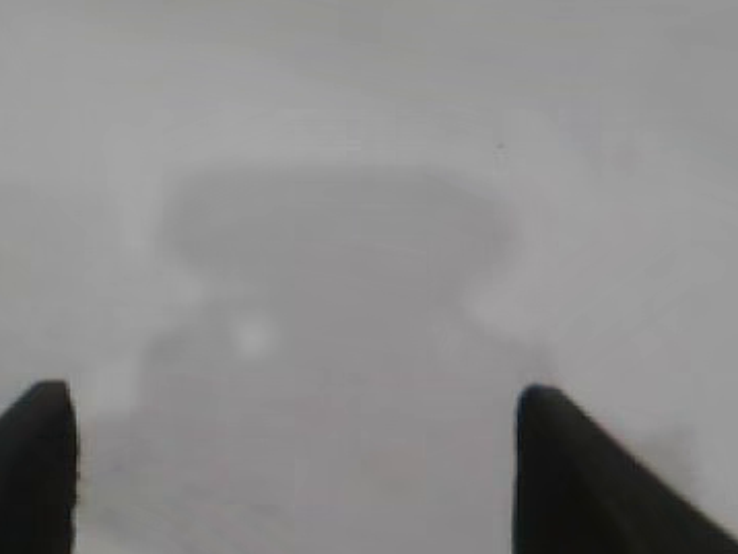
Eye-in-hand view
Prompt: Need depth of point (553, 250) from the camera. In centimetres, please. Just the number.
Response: 25.6

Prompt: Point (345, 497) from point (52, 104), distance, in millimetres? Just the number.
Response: 119

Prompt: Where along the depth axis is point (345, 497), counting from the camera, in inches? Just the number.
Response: 9.9

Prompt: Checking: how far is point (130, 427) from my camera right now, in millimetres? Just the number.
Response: 251

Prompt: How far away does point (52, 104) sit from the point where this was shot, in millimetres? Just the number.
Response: 257

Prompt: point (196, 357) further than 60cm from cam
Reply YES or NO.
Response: NO

